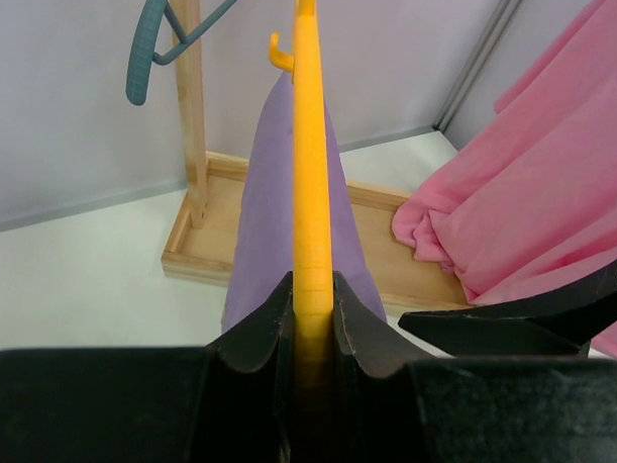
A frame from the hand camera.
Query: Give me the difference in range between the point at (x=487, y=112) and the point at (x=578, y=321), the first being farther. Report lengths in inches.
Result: 28.1 in
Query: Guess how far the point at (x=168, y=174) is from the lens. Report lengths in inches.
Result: 28.4 in
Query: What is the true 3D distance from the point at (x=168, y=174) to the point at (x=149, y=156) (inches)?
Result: 2.3 in
